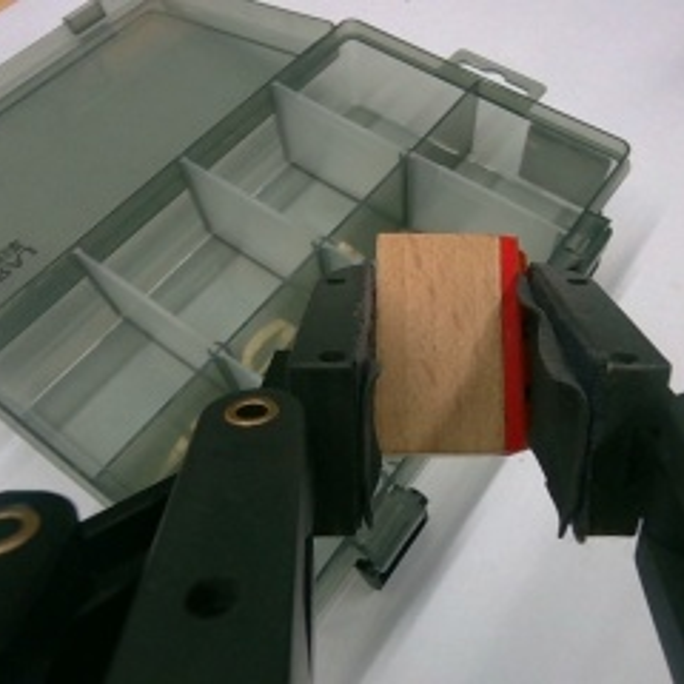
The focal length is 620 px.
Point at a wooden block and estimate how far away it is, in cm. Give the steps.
Pixel: (446, 312)
Edge pixels: (450, 235), (450, 451)
Span in the image = 451 - 235 = 216 px
Physical span ~ 3.2 cm
Depth = focal length * physical span / span in the image = 620 * 3.2 / 216 = 9.2 cm
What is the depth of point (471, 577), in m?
0.19
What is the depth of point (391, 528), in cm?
16.3
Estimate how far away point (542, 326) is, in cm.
8.8
